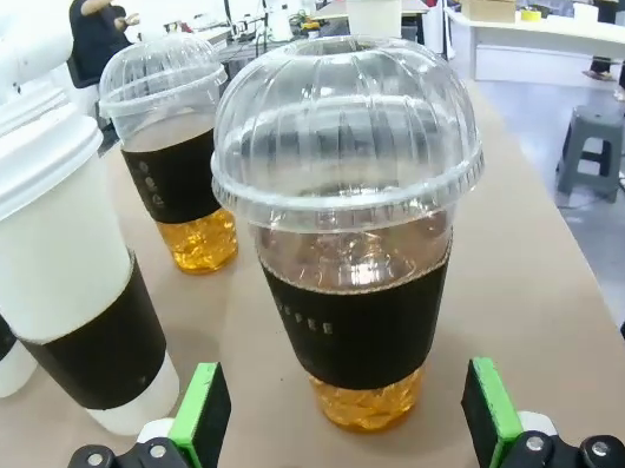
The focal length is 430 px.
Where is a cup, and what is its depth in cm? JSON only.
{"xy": [349, 167], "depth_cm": 10.9}
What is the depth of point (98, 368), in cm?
17.2
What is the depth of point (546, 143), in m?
2.546
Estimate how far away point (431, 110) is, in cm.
11.1
